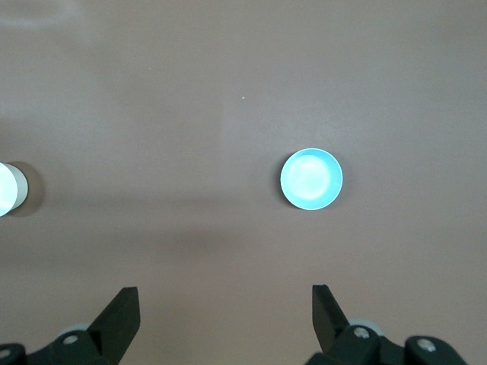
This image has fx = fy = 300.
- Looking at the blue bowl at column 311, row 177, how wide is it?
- Approximately 12.4cm.
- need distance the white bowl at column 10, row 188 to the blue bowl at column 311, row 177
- Around 59.6cm, point to point.
